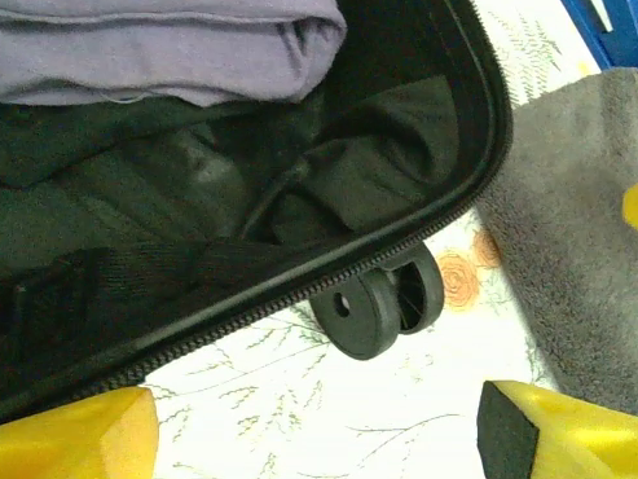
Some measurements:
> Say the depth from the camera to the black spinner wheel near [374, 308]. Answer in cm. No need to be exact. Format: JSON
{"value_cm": 22}
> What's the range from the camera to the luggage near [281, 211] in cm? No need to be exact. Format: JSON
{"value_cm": 19}
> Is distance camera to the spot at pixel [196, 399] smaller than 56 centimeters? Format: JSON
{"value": true}
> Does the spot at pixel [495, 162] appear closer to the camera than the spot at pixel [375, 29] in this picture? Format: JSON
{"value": true}
